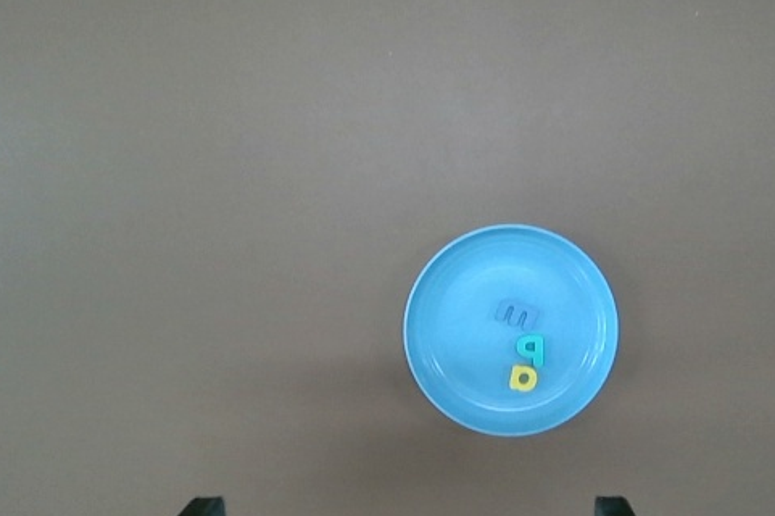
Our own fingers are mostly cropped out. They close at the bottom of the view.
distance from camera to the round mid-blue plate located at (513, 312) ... 0.591 m
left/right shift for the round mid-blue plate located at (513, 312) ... Right by 0.068 m
